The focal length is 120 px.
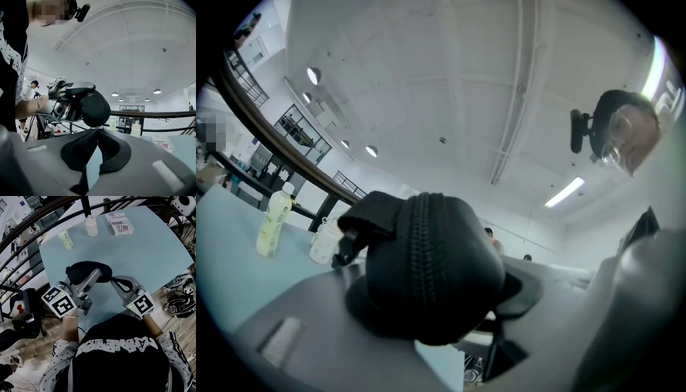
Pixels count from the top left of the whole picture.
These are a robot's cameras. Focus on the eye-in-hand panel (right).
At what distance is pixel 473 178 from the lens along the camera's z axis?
12.980ft

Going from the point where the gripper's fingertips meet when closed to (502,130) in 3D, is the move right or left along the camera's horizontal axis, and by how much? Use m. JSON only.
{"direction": "right", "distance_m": 1.335}

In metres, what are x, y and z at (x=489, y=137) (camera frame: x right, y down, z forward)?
(1.152, -1.459, 2.614)

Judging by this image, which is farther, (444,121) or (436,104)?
(444,121)

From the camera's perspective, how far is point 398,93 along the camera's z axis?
8.212ft

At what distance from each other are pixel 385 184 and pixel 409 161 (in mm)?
1440

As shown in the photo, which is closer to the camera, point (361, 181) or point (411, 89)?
point (411, 89)

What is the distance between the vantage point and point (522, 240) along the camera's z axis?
9.438 ft

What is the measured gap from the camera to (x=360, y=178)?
5.177 metres

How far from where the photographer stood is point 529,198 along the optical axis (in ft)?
10.917

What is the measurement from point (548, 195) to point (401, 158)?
5653 mm

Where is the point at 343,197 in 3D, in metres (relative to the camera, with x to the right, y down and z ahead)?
(-0.601, 0.016, 0.561)

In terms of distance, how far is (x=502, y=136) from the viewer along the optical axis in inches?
94.96

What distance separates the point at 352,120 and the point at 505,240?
312.72 inches

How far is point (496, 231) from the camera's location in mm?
3131

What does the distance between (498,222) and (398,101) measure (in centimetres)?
470.7

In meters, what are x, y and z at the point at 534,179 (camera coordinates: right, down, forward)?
(2.508, -0.438, 2.716)

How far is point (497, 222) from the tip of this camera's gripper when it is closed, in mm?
3588

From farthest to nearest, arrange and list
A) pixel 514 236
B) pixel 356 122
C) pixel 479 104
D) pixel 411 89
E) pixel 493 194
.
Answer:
pixel 356 122 > pixel 493 194 > pixel 514 236 > pixel 411 89 > pixel 479 104

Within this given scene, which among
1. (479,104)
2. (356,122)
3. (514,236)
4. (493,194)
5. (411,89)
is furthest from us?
(356,122)

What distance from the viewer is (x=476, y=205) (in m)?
3.558

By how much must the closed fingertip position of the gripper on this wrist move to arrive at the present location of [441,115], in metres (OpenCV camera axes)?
(-0.074, -2.169, 2.606)

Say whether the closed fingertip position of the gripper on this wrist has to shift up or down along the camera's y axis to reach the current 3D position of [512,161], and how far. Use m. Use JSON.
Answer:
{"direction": "up", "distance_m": 0.897}

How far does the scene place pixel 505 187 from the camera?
3.641 meters

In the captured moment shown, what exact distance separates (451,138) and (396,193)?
113.57 inches

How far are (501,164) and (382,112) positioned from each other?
14.269 feet

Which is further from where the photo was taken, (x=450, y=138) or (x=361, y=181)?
(x=361, y=181)
